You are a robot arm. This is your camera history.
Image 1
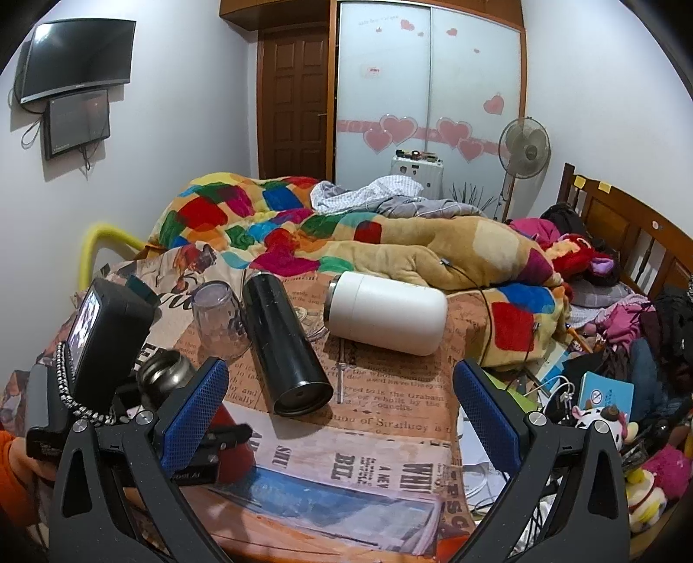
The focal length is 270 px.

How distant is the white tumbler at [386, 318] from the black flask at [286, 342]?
11.1cm

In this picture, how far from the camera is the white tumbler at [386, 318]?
29.3cm

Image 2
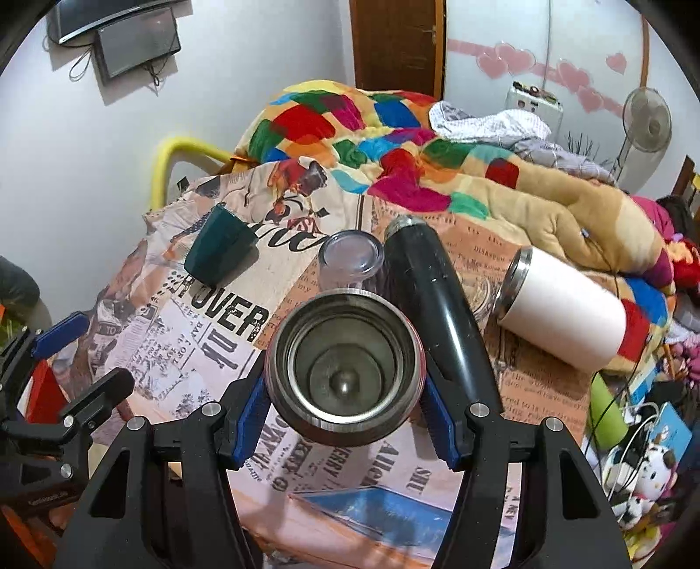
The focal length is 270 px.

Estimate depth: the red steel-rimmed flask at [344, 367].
8.6cm

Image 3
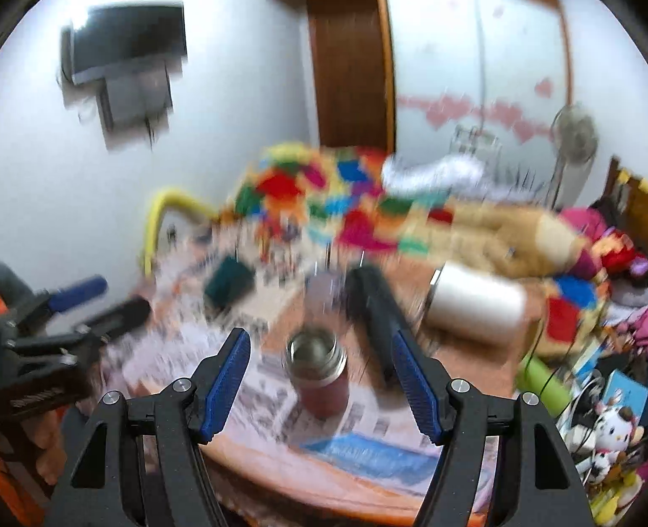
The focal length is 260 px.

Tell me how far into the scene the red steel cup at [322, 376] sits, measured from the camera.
20.8cm

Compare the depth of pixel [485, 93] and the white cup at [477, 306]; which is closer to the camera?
the white cup at [477, 306]

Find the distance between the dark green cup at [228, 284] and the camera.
41.2cm

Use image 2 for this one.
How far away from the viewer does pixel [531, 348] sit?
22.8cm

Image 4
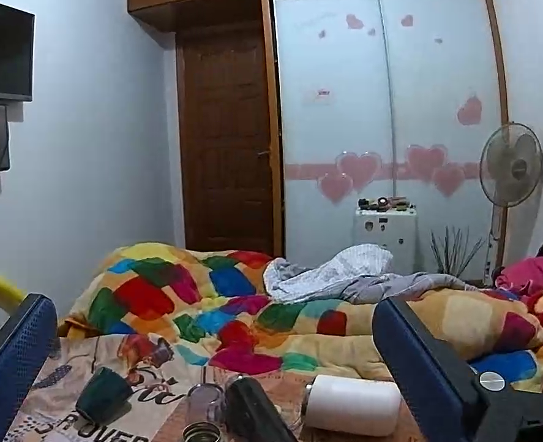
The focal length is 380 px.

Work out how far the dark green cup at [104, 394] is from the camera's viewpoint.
52.4cm

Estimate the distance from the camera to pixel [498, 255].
216.7cm

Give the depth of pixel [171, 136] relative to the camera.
316.0cm

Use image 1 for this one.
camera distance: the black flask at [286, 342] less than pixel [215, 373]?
no

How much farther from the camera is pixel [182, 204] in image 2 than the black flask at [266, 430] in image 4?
14.0cm

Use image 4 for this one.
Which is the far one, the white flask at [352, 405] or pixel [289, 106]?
pixel [289, 106]

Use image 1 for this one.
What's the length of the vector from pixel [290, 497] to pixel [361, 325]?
20.3cm

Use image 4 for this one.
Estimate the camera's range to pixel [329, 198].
241.2cm

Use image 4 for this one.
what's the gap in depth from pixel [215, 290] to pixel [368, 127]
102.7cm

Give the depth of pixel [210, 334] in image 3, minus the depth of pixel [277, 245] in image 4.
-212.5cm

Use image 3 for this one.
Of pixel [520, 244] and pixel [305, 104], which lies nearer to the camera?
pixel [520, 244]

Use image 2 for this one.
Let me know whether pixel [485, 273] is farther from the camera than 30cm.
yes

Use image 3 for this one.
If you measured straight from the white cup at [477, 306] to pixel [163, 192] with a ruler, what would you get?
152.8cm

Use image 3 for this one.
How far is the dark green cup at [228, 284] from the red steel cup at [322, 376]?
26.6cm

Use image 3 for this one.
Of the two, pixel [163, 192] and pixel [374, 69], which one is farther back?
pixel [374, 69]

